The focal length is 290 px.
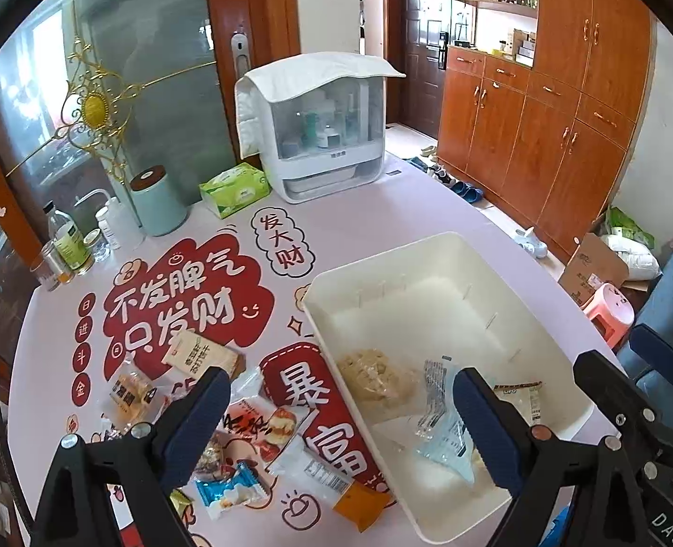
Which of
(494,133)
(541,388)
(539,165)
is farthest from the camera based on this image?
(494,133)

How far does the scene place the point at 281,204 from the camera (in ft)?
1.997

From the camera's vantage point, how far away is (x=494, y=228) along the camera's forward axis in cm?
53.8

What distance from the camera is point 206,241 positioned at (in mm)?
541

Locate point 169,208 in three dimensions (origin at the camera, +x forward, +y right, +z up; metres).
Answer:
(0.546, -0.361, 0.146)

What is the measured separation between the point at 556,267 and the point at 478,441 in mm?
1889

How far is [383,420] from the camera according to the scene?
27.2 cm

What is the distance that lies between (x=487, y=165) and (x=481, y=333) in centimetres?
183.9

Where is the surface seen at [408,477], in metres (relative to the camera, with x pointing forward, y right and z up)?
(0.250, 0.078, -0.218)

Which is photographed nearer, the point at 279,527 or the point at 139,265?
the point at 279,527

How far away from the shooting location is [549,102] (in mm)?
1101

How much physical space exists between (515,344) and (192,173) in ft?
2.490

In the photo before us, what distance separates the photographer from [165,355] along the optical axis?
37.0cm

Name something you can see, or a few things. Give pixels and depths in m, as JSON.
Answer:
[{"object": "white bin", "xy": [439, 254], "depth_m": 0.415}]

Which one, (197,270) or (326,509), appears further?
(197,270)

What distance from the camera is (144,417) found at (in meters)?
0.271

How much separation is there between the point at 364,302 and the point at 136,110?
0.634 m

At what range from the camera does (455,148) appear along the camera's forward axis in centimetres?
195.8
